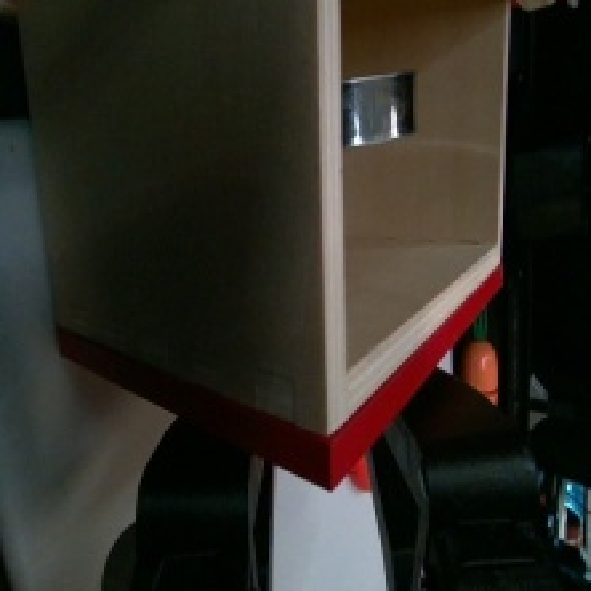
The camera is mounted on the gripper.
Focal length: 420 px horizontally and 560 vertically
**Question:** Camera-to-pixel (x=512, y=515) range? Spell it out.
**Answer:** seven centimetres

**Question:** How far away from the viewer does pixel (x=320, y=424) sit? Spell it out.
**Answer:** seven centimetres

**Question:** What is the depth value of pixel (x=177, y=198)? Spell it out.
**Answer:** eight centimetres

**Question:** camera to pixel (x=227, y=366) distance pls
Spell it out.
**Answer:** eight centimetres

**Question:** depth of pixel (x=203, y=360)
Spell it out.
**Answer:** eight centimetres

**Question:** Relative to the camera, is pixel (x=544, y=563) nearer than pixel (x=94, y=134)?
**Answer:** yes

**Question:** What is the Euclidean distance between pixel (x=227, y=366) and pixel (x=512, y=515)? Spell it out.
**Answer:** five centimetres

